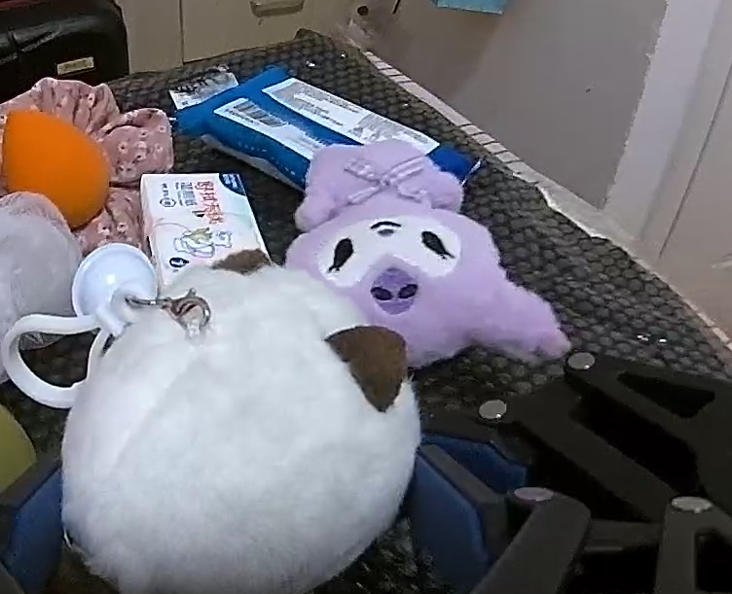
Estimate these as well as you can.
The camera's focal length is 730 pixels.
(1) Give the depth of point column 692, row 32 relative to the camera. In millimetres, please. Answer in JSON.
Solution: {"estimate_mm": 734}
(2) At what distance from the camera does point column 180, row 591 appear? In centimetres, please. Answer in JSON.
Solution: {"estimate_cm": 12.3}
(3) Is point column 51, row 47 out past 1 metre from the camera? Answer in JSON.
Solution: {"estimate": false}
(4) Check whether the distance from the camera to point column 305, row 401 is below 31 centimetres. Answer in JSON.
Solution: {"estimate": true}
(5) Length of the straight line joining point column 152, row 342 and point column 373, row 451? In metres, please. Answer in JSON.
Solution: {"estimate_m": 0.047}
